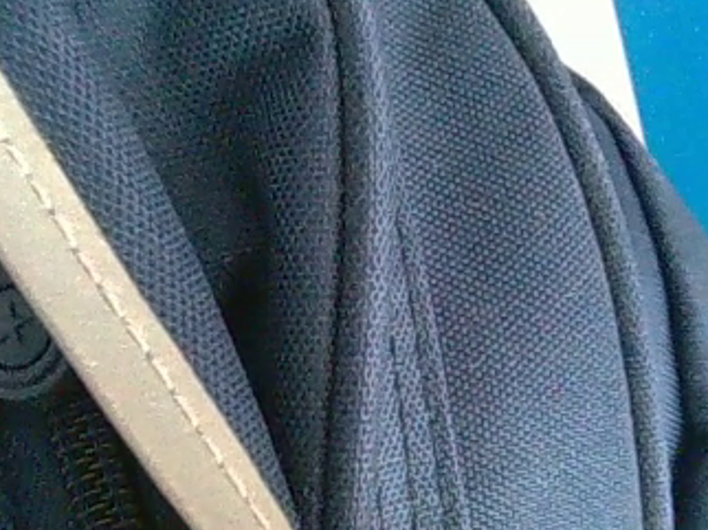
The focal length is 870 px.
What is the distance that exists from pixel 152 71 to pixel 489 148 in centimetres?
4.3

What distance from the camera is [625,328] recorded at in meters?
0.112

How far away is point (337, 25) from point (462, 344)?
1.53 inches

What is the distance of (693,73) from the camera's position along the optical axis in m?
0.642

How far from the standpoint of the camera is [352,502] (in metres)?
0.079

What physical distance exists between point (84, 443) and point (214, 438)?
0.97 inches

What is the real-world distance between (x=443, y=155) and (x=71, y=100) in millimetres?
48

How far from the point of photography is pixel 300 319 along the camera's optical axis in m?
0.086

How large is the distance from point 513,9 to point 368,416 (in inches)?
2.44

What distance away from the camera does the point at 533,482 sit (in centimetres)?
10.0

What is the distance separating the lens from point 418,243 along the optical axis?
0.343ft

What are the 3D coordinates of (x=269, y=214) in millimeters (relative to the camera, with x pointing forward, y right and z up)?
(90, -9, 5)

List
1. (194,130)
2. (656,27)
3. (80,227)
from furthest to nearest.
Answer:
(656,27) > (194,130) > (80,227)

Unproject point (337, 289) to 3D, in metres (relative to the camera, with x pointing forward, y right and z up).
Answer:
(0.087, -0.002, -0.002)

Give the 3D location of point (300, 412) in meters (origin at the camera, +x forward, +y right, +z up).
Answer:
(0.082, -0.005, -0.014)

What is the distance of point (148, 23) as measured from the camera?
0.322 feet

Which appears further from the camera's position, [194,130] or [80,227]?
[194,130]

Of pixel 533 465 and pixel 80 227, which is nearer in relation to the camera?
pixel 80 227

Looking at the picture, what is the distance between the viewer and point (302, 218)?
89 millimetres

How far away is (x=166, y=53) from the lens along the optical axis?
9.8cm

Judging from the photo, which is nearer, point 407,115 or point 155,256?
point 155,256

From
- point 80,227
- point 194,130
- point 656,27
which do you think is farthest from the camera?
point 656,27

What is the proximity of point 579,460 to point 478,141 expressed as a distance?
1.63 inches
